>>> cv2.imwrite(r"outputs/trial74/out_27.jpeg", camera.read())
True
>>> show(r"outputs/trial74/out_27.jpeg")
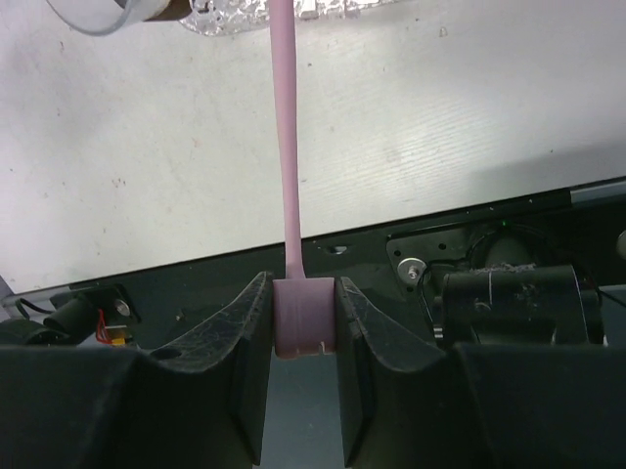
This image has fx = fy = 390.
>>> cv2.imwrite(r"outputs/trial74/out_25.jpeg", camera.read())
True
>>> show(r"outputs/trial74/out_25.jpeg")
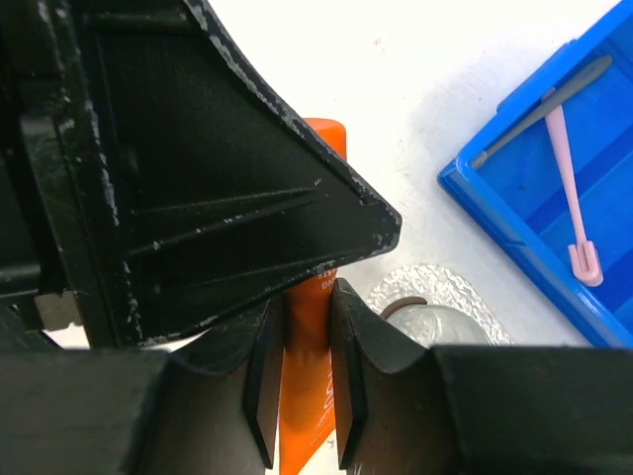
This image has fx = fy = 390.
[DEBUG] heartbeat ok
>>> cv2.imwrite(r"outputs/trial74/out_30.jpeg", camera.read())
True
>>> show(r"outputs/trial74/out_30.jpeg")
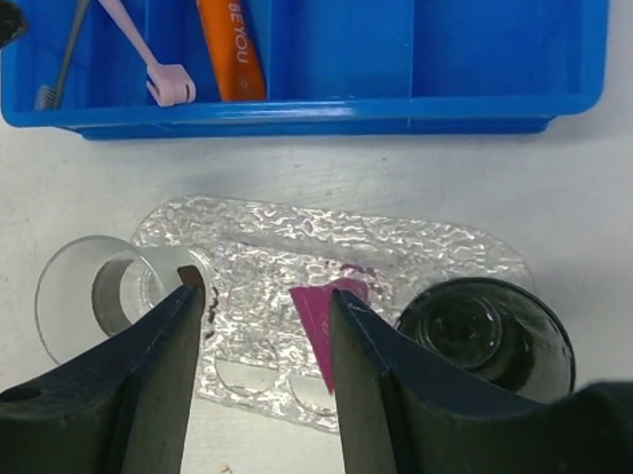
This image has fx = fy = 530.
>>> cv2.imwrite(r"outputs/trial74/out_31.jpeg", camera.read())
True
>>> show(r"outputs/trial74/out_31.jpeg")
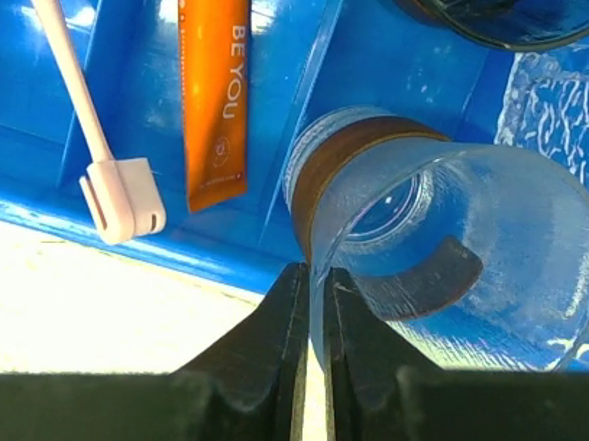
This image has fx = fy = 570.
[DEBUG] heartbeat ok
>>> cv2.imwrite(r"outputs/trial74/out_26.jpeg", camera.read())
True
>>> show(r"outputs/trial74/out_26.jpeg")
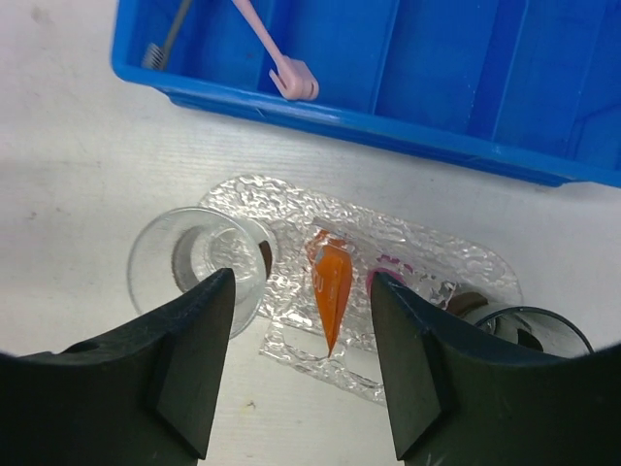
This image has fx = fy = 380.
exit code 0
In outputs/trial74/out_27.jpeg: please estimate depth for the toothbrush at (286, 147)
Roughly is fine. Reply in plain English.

15 cm.

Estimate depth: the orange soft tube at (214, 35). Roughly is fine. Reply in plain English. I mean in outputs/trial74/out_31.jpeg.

Estimated at 24 cm.

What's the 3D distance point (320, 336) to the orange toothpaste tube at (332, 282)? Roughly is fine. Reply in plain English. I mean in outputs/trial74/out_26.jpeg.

My estimate is 15 cm.

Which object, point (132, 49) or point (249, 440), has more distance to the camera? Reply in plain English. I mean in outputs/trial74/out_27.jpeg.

The farther one is point (132, 49).

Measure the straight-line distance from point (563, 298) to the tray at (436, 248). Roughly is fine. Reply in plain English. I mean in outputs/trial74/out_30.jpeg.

About 8 cm, straight-line.

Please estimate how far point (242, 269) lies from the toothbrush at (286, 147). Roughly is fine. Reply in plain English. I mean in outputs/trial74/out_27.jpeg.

They're about 32 cm apart.

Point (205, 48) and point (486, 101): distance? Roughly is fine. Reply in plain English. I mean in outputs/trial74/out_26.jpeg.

Estimated: 23 cm.

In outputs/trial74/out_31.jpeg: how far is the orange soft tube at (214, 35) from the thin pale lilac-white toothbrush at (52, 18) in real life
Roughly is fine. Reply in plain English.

Roughly 6 cm in a straight line.

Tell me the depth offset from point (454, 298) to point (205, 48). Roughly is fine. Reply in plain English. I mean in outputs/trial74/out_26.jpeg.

Close to 4 cm.

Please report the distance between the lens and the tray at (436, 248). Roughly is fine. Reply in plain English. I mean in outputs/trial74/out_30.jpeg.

Its depth is about 36 cm.

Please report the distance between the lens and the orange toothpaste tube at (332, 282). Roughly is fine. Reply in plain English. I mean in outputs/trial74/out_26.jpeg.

Depth: 20 cm.

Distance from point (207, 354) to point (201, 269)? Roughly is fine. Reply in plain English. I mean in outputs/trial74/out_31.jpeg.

About 13 cm.

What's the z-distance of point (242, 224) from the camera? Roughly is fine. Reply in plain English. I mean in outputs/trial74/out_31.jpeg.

Estimated at 25 cm.

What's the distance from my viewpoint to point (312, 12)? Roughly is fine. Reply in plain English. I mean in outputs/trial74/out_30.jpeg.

About 36 cm.

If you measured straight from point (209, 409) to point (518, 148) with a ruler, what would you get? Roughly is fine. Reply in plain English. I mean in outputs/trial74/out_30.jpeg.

My estimate is 28 cm.

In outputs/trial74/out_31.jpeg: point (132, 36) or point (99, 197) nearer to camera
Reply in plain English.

Point (99, 197) is closer.

